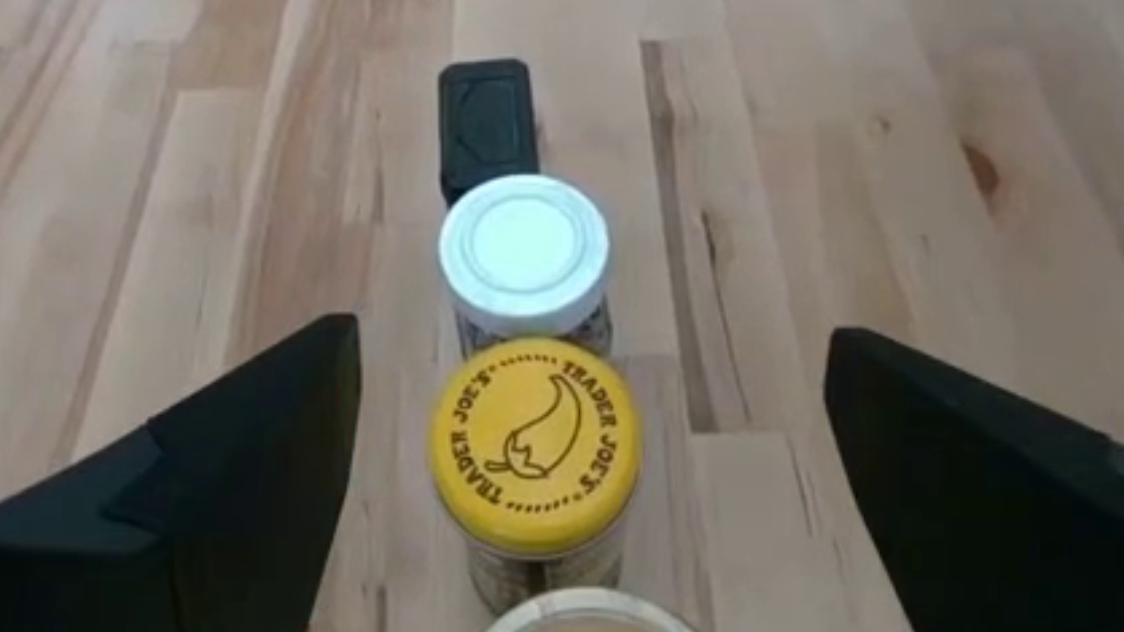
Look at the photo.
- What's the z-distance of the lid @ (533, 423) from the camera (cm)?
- ~19.5 cm
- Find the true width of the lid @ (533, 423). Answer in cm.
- ~4.6 cm
